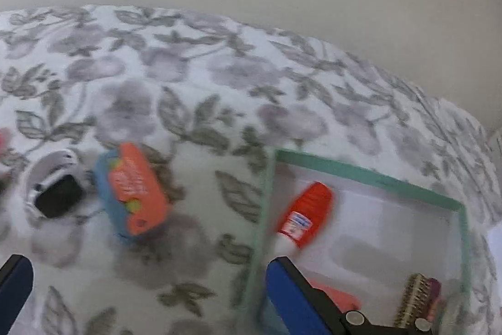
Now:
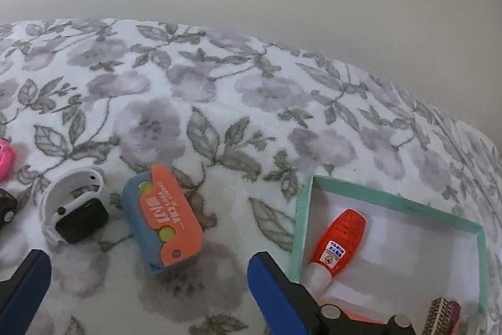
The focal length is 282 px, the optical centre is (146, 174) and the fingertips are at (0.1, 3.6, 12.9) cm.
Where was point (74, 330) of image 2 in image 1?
[53, 299]
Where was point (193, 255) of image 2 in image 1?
[158, 225]
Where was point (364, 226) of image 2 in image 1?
[332, 198]
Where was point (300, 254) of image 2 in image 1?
[264, 224]
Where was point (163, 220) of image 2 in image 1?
[131, 192]
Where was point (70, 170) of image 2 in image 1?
[48, 151]
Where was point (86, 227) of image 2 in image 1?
[63, 202]
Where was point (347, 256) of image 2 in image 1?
[313, 228]
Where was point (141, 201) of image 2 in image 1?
[109, 175]
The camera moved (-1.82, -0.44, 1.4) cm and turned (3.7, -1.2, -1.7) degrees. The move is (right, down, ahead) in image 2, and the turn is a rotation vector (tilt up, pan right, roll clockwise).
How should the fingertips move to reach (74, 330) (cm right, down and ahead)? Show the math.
Same point in image 1: (53, 299)
Lens distortion: too large to triangulate
Estimated depth ≈ 16.4 cm
Right of the camera ≈ -4.8 cm
Down from the camera ≈ 10.4 cm
From the fingertips = (right, down, depth) − fingertips = (-4.8, 10.4, 16.4) − (0.1, 3.6, 12.9) = (-4.9, 6.8, 3.5) cm
Is that point where the fingertips would close? no
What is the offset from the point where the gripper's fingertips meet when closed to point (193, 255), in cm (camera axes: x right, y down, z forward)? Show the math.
Same point in image 1: (158, 225)
Lens distortion: small
With the camera's turn undone = (158, 225) rotated by (-3.7, 1.2, 1.7) degrees = (162, 245)
Disparity in x = 162 − 193 = -31 px
Pixels from centre = 162 − 146 = 16 px
Depth = (focal length × move right − pixels from centre × move ahead) / disparity = (282 × (-1.82) − 16 × 1.4) / (-31) = (-513.24 − 22.4) / (-31) = -535.64 / (-31) = 17.3 cm
Right of the camera ≈ 3.0 cm
Down from the camera ≈ 5.2 cm
From the fingertips = (right, down, depth) − fingertips = (3.0, 5.2, 17.3) − (0.1, 3.6, 12.9) = (2.9, 1.6, 4.4) cm
Is that point where the fingertips would close? no
